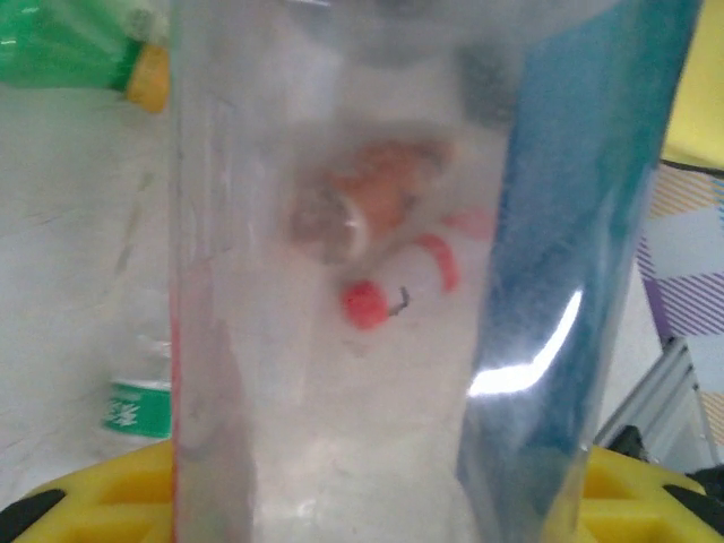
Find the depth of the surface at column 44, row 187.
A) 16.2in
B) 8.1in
B
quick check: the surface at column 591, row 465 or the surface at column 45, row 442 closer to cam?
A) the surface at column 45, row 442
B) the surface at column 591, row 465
B
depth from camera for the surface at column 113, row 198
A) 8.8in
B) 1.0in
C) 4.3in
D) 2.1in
A
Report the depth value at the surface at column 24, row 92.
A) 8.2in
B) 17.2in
A
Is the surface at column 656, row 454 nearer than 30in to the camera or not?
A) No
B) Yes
B
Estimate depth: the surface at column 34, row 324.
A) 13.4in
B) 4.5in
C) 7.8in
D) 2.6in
C
